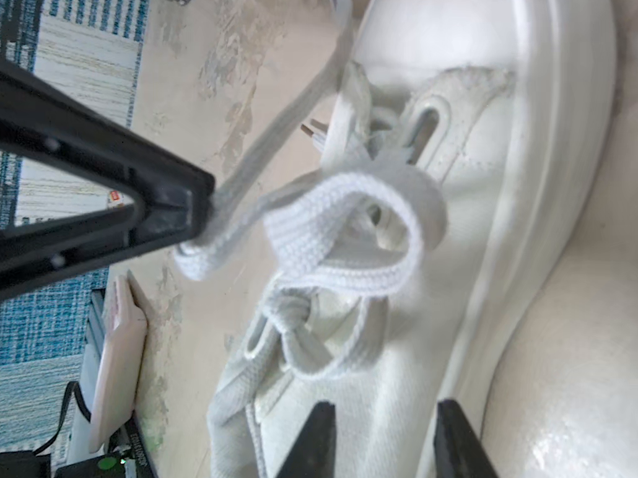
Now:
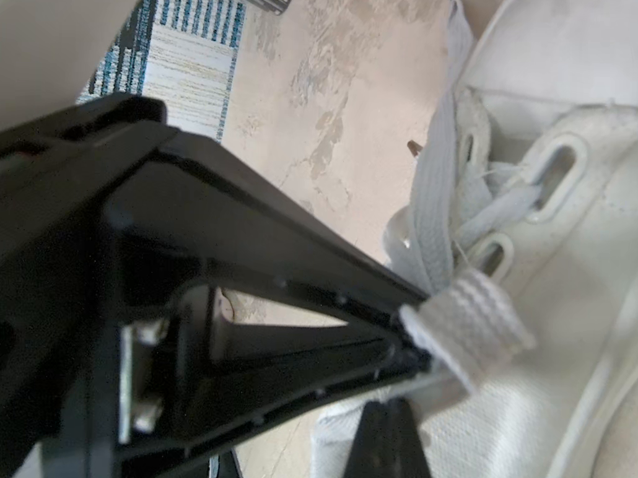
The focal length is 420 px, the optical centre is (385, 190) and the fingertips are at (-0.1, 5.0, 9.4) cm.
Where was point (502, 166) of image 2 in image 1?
[380, 132]
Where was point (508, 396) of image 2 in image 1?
[388, 352]
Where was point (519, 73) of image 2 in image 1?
[393, 44]
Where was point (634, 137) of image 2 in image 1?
[486, 95]
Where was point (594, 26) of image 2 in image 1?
out of view
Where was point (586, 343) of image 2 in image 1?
[456, 290]
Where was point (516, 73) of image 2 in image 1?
[390, 44]
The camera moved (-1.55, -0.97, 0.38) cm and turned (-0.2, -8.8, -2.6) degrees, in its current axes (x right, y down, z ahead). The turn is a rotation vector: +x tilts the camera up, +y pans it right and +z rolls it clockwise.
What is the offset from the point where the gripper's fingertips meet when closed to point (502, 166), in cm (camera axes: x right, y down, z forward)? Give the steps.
In image 1: (380, 132)
Lens distortion: small
Without the rotation = (380, 132) rotated by (0.2, 8.8, 2.6) degrees = (448, 131)
Shift in x = 448 - 502 = -54 px
Pixels from centre = 448 - 385 = 63 px
Depth = (focal length × move right - pixels from centre × move ahead) / shift = (420 × (-1.55) - 63 × 0.38) / (-54) = (-651 - 23.94) / (-54) = -674.94 / (-54) = 12.5 cm
Right of the camera = (x - centre x) × depth / focal length = (502 - 385) × 12.5 / 420 = 3.5 cm
Down from the camera = (y - centre y) × depth / focal length = (166 - 190) × 12.5 / 420 = -0.7 cm
From the fingertips = (right, down, depth) - fingertips = (3.5, -0.7, 12.5) - (-0.1, 5.0, 9.4) = (3.6, -5.7, 3.1) cm
If I closed now, would that point be between the fingertips? no
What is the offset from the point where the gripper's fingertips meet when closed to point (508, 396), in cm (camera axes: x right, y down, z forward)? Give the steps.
In image 1: (388, 352)
Lens distortion: small
Without the rotation = (388, 352) rotated by (0.2, 8.8, 2.6) degrees = (446, 354)
Shift in x = 446 - 508 = -62 px
Pixels from centre = 446 - 385 = 61 px
Depth = (focal length × move right - pixels from centre × move ahead) / shift = (420 × (-1.55) - 61 × 0.38) / (-62) = (-651 - 23.18) / (-62) = -674.18 / (-62) = 10.9 cm
Right of the camera ≈ 3.2 cm
Down from the camera ≈ 5.0 cm
From the fingertips = (right, down, depth) - fingertips = (3.2, 5.0, 10.9) - (-0.1, 5.0, 9.4) = (3.3, 0.0, 1.5) cm
If I closed now, would that point be between the fingertips? maybe
